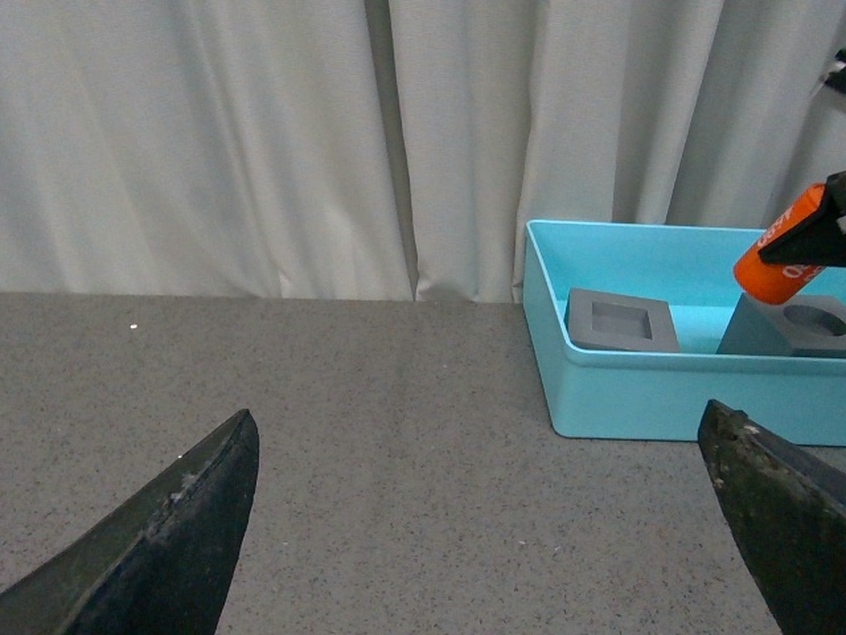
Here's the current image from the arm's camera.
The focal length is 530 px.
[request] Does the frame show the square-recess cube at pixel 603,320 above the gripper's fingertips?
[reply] yes
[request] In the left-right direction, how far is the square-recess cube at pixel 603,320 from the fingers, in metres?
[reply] right: 0.158 metres
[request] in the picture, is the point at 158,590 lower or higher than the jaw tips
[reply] lower
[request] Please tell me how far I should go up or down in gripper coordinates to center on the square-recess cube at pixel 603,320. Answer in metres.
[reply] down: 0.172 metres
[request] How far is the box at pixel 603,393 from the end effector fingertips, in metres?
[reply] ~0.348 metres
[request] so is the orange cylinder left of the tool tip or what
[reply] no
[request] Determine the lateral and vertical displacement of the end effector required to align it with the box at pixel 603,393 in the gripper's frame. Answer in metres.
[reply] right: 0.135 metres / down: 0.191 metres
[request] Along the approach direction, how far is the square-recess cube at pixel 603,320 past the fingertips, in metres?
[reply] ~0.344 metres
